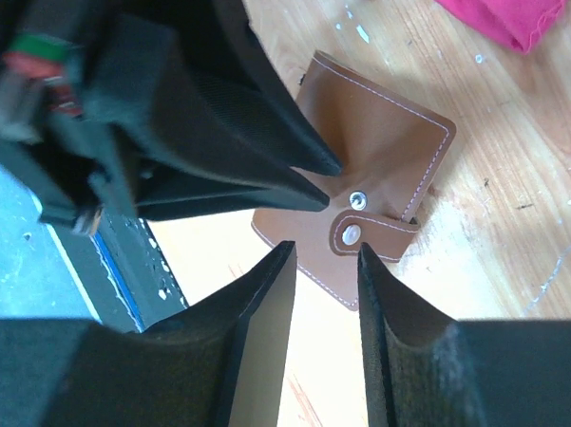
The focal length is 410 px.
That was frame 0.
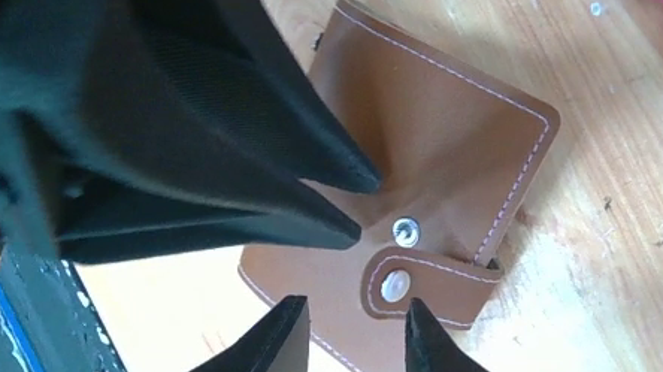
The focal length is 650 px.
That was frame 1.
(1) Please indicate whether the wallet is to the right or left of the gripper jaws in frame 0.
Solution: right
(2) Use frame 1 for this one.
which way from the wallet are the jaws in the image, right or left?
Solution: left
